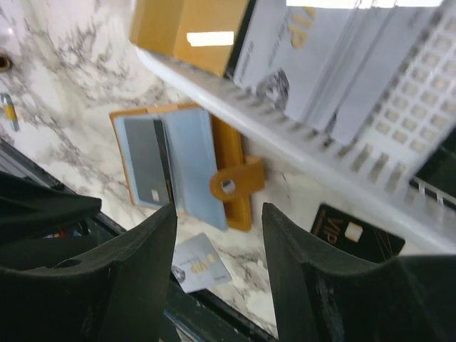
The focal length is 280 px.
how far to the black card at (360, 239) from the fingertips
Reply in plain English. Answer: Distance is 9.8 cm.
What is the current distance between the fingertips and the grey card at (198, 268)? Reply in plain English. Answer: The fingertips are 16.5 cm from the grey card at (198, 268).
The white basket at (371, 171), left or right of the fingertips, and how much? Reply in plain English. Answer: Roughly 8.0 cm right for the white basket.
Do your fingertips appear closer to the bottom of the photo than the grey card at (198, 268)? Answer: No.
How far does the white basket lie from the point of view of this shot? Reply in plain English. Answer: About 14.4 cm from the camera.
